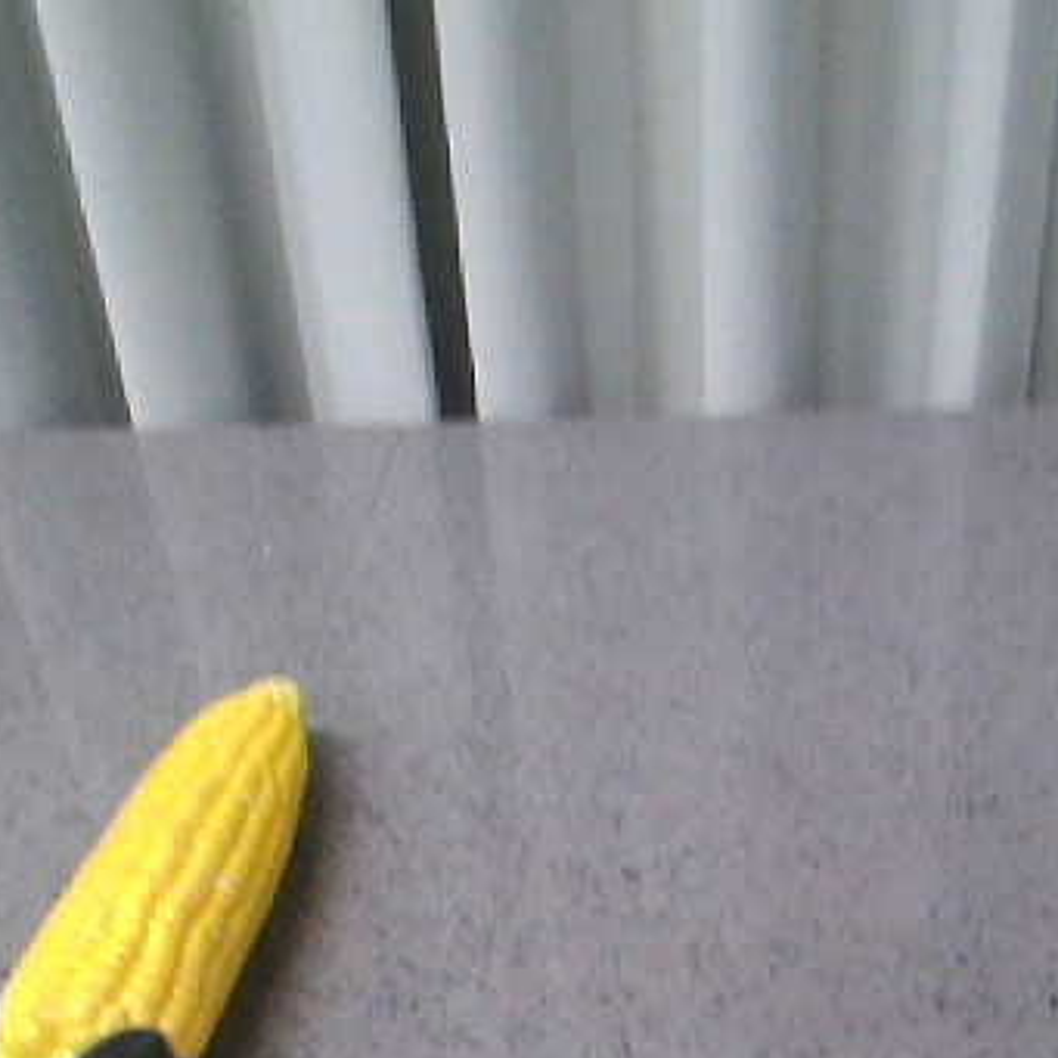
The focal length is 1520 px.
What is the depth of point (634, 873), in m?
0.46
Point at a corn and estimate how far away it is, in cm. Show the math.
Position in the image: (144, 947)
Opposite edges: (84, 862), (251, 946)
Size in pixels = √((251 - 84)² + (946 - 862)²) = 187 px
Actual size ≈ 4.7 cm
Depth = focal length × actual size / size in pixels = 1520 × 4.7 / 187 = 38.2 cm
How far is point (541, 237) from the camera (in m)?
0.72
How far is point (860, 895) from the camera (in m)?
0.44
